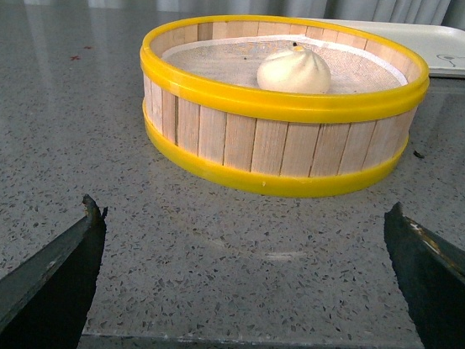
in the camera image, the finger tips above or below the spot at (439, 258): above
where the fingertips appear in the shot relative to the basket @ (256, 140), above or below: below
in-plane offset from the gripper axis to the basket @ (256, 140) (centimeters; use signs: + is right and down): [+1.7, +2.2]
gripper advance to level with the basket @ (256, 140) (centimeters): 9.3
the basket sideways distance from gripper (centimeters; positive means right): +1.7
